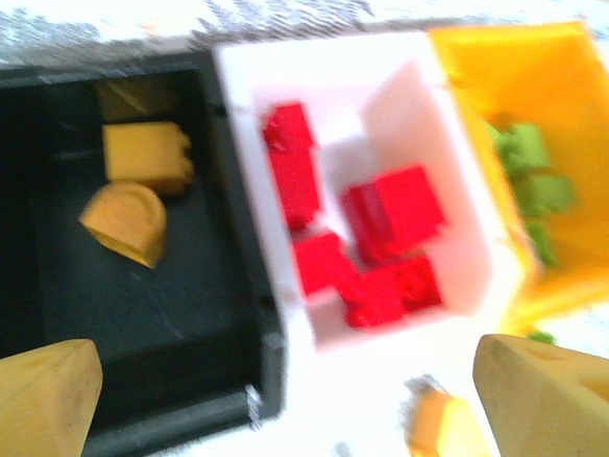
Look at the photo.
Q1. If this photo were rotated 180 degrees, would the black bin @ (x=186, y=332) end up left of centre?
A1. no

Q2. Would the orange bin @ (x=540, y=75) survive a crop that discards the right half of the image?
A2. no

